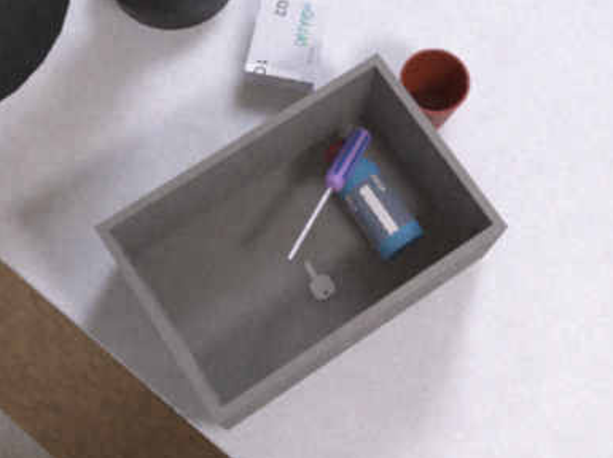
If you stretched a string from the box located at (287, 43) straight to the bottle located at (378, 207), how long would it be? The segment joining the box located at (287, 43) and the bottle located at (378, 207) has a length of 8.0 in.
what is distance of the screwdriver located at (336, 175) to the camera The screwdriver located at (336, 175) is at a depth of 35.3 in.
For the log: distance between the screwdriver located at (336, 175) and the cup located at (437, 83)? Between the screwdriver located at (336, 175) and the cup located at (437, 83), the distance is 6.3 in.
Can you tell how far the cup located at (437, 83) is from the camera? The cup located at (437, 83) is at a depth of 38.1 in.
What distance separates point (347, 282) from point (351, 16)? Measured point to point, point (347, 282) and point (351, 16) are 11.4 in apart.
depth from camera for the box located at (287, 43) Along the camera's viewing axis, the box located at (287, 43) is 38.3 in out.
Please report the distance between the lens and point (454, 215). Point (454, 215) sits 36.2 in from the camera.
Say how far point (266, 236) is from point (454, 215). Between point (266, 236) and point (454, 215), the distance is 7.3 in.
